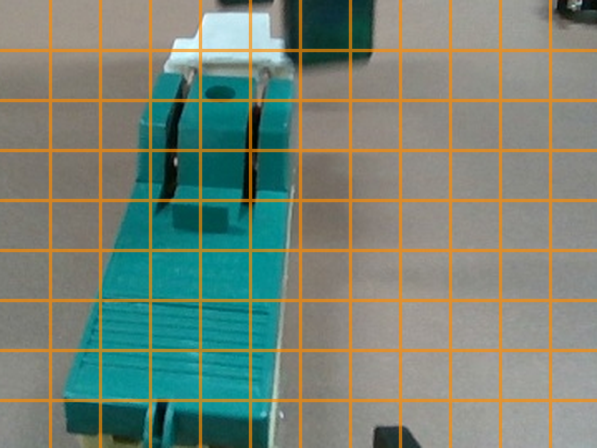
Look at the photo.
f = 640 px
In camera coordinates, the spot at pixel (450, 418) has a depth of one hundred sixty-three millimetres.
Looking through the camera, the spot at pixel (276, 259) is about one hundred fifty-nine millimetres away.
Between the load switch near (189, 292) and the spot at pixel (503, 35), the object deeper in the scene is the spot at pixel (503, 35).
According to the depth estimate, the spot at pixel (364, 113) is two hundred sixty-four millimetres from the camera.
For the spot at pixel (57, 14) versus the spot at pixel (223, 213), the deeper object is the spot at pixel (57, 14).
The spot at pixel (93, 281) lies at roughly one hundred eighty-nine millimetres from the camera.
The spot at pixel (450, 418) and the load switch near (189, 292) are seventy-one millimetres apart.
